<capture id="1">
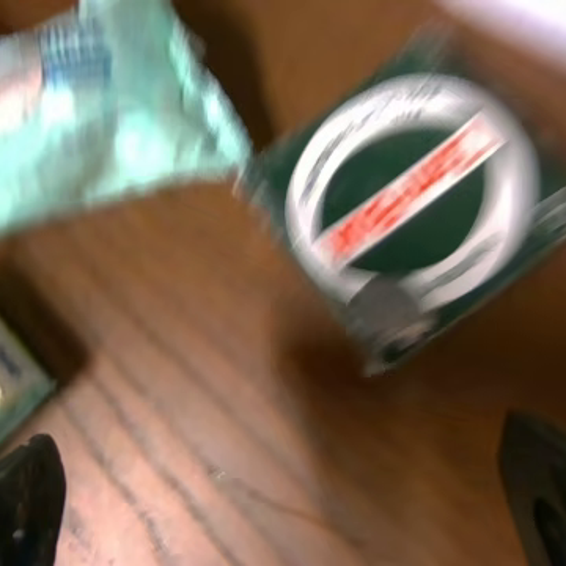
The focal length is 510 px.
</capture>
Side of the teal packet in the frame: left.
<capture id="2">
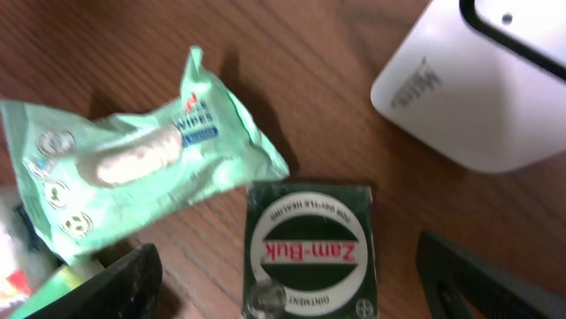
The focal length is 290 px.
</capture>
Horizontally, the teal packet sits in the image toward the left.
